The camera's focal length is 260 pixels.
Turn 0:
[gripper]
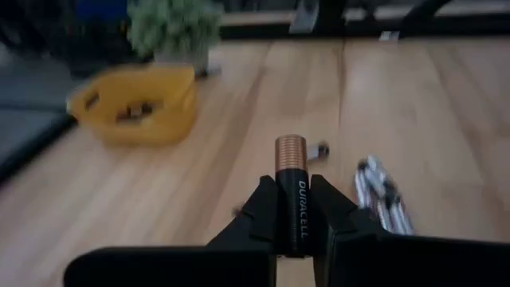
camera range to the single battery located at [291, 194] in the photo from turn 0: 92 mm
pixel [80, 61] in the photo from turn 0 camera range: 2523 mm
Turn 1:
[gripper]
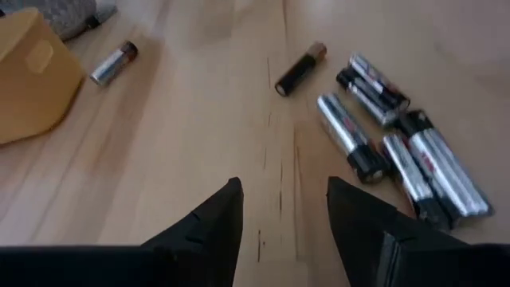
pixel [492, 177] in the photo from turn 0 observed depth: 242 mm
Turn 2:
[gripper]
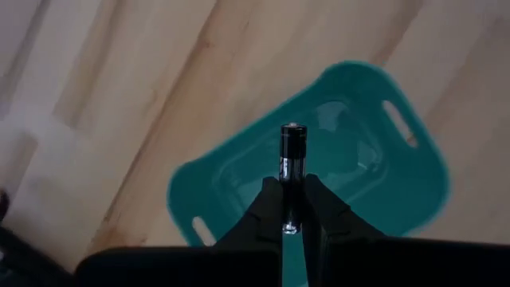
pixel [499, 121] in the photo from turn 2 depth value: 186 mm
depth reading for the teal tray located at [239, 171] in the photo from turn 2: 213 mm
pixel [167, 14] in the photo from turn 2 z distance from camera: 213 mm
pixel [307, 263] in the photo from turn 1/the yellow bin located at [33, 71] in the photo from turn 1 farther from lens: the yellow bin located at [33, 71] in the photo from turn 1
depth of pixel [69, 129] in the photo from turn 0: 388 mm
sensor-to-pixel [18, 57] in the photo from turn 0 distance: 3249 mm
